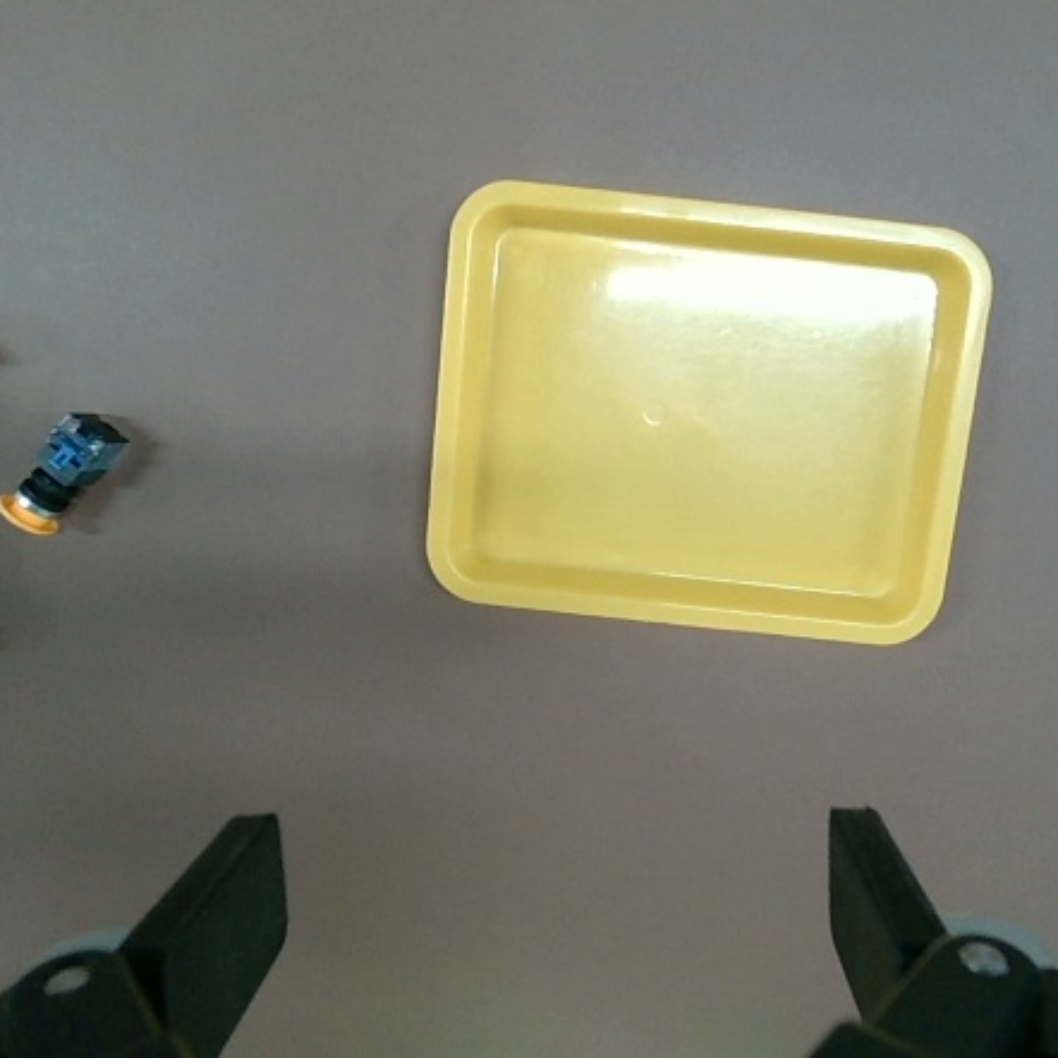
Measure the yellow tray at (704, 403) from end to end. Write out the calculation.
Actual span ≈ 32.9 cm
Endpoints: (442, 386), (965, 442)
Apparent span = sqrt((965 - 442)^2 + (442 - 386)^2) = 526 px
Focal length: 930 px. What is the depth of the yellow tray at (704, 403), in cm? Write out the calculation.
Distance = focal length * actual span / apparent span = 930 * 32.9 / 526 = 58.2 cm
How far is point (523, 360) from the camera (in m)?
0.600
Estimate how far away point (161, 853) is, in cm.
65.6
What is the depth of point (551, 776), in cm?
64.1
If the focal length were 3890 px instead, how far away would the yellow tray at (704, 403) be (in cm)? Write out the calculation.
Distance = focal length * actual span / apparent span = 3890 * 32.9 / 526 = 243.3 cm
